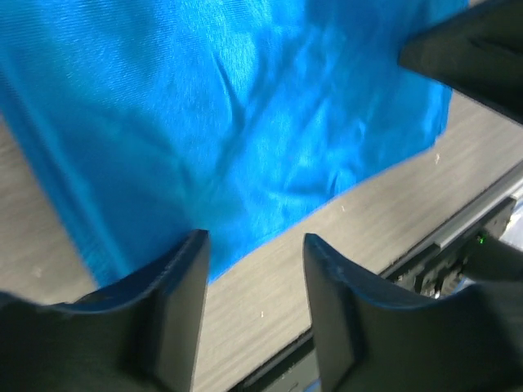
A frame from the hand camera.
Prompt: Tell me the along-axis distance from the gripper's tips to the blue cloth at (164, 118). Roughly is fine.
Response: 0.02 meters

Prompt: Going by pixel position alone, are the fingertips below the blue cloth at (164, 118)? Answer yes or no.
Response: Yes

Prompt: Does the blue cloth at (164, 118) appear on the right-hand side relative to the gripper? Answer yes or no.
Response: No

